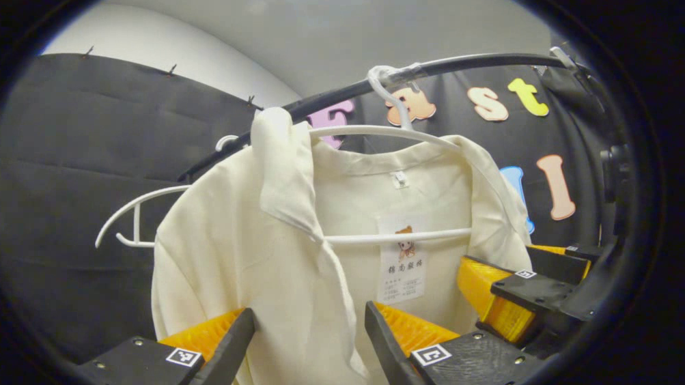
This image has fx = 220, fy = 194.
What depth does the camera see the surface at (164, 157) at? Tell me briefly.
Approximately 0.703 m.
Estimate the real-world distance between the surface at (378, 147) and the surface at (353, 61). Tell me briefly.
1.754 m or so.
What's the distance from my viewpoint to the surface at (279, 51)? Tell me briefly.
I'd estimate 1.804 m.
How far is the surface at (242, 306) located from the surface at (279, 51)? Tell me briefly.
I'd say 2.530 m.
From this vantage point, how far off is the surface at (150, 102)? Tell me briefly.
I'd say 0.658 m.
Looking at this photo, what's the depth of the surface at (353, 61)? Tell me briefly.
It's 2.039 m away.
